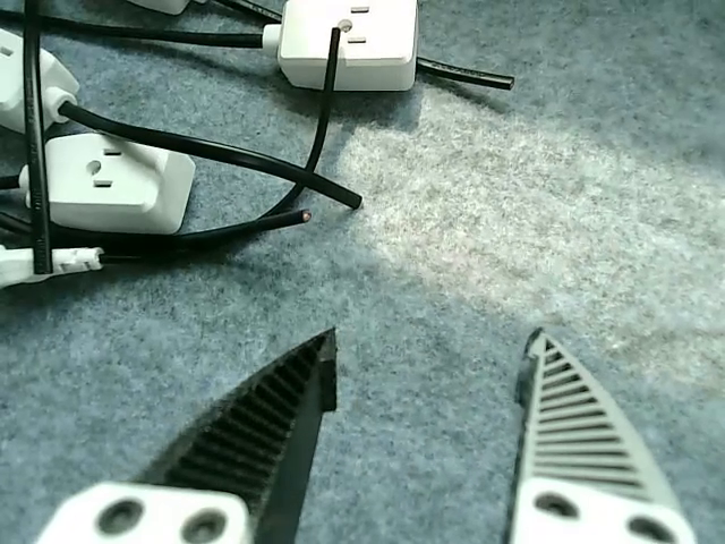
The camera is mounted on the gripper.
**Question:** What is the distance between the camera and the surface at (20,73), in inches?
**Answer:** About 6.9 in.

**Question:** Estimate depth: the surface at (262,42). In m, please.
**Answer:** About 0.193 m.

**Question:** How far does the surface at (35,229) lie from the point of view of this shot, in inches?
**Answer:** About 6.3 in.

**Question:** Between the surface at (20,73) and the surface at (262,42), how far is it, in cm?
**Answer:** About 8.3 cm.

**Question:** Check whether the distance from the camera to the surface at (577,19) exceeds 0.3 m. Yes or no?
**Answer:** No.

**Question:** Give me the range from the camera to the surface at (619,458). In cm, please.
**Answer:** About 8.5 cm.

